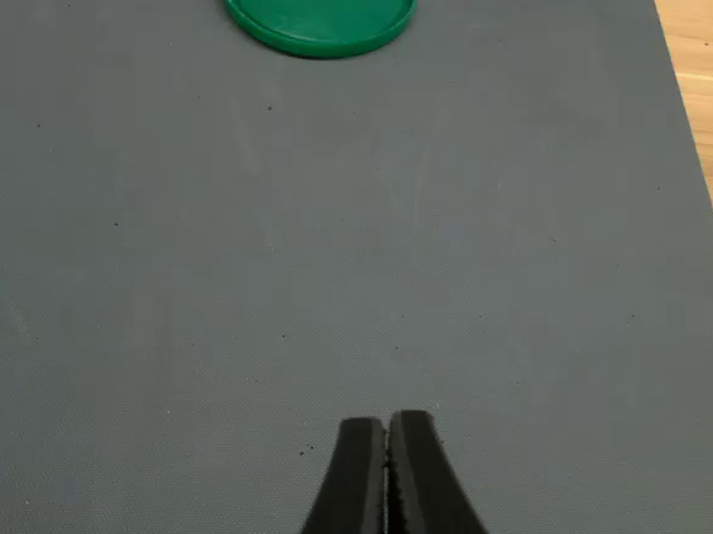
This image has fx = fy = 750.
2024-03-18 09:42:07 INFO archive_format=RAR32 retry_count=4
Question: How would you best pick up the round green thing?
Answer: Gently, by its raised rim

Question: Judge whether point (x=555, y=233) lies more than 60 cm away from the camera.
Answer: No.

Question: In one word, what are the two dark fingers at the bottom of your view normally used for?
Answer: Gripping

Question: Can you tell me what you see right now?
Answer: I see a round green plastic object, possibly a lid, partly in view at the top of a speckled grey surface, with a bit of light wood at the upper right and two dark gripper fingers at the bottom.

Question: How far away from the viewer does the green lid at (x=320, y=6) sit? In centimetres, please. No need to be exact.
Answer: 33 cm.

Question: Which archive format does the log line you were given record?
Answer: RAR32

